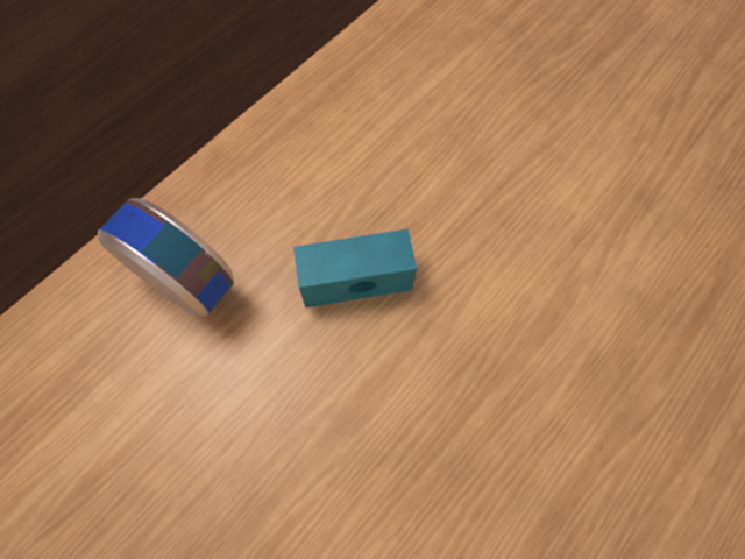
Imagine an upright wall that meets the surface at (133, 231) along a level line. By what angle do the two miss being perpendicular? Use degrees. 6
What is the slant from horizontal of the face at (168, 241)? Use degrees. 22
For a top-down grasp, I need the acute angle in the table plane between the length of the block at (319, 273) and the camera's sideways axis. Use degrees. 10
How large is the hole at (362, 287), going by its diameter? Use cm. 2.0
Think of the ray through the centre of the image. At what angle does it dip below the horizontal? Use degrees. 68
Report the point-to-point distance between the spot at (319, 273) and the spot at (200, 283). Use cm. 7.5
